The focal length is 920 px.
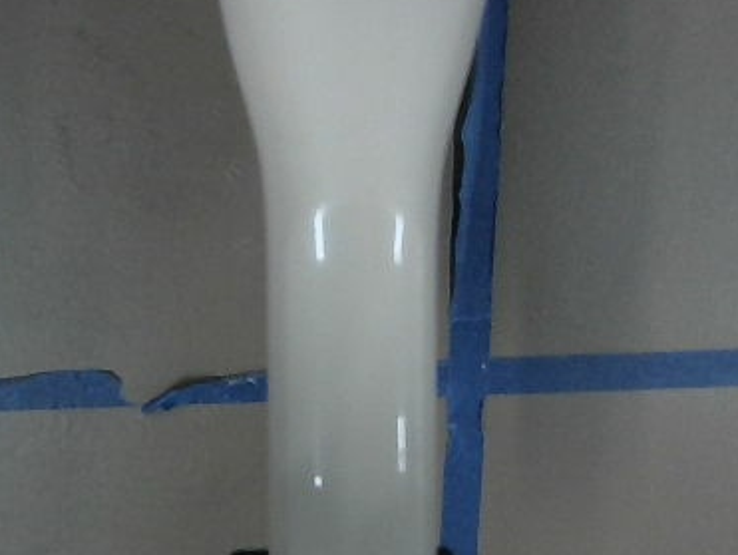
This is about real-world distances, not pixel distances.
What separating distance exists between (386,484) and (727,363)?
0.446 feet

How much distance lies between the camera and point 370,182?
13.1 cm

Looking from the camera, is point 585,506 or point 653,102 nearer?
point 653,102

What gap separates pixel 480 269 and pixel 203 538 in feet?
0.32

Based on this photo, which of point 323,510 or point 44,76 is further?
point 44,76

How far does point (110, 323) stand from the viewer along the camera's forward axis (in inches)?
8.37

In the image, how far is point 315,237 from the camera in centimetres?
13.1

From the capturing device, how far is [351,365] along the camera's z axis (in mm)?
130

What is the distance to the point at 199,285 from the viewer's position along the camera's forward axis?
21.3 cm

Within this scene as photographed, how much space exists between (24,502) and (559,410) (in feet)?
0.45

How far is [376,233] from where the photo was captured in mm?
131

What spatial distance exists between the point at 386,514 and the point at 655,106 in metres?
0.12

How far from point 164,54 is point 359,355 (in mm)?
97

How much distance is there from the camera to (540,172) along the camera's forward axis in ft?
0.70

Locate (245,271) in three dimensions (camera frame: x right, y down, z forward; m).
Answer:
(-0.029, -0.001, 0.213)

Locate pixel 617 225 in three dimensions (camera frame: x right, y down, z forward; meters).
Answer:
(0.058, -0.012, 0.221)

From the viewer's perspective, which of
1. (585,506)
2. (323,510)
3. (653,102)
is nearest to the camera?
(323,510)

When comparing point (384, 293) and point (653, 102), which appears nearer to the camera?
point (384, 293)

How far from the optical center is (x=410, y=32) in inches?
5.13

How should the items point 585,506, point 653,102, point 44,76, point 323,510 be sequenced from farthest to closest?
point 585,506 > point 653,102 > point 44,76 > point 323,510

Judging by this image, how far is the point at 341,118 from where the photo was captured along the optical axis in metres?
0.13

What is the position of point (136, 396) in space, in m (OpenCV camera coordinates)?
(-0.056, 0.029, 0.219)
